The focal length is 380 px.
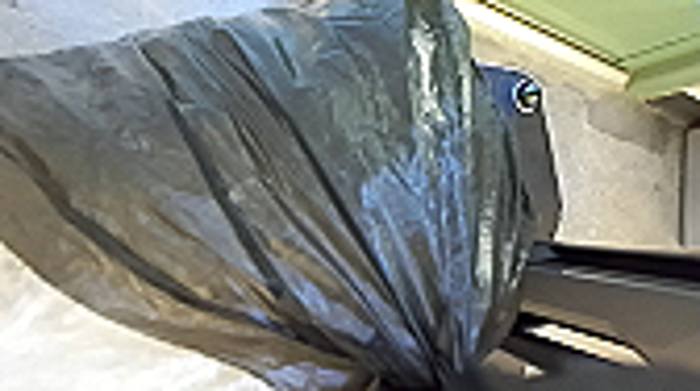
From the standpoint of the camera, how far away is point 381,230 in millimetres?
127

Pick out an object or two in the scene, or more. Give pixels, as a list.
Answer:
- trash bag (314, 176)

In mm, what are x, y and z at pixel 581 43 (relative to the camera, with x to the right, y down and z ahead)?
(706, -466, 1154)

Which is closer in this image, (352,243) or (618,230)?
(352,243)

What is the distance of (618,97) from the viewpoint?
125.2 cm

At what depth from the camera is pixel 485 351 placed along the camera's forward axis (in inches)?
4.96

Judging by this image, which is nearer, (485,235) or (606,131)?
(485,235)

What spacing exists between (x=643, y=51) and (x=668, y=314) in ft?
4.41

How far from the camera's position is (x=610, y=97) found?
4.068ft

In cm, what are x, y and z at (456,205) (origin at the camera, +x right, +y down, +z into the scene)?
(3.7, 0.4, 13.2)

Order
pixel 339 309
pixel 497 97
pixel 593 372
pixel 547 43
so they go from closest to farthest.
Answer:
1. pixel 593 372
2. pixel 339 309
3. pixel 497 97
4. pixel 547 43

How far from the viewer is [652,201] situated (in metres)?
1.31

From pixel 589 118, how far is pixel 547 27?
1.105 feet

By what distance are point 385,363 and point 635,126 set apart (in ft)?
5.04

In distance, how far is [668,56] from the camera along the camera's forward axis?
113.6cm

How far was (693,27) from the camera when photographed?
3.316 feet

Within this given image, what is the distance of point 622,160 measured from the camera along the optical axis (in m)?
1.27

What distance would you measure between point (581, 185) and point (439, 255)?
128.2 centimetres
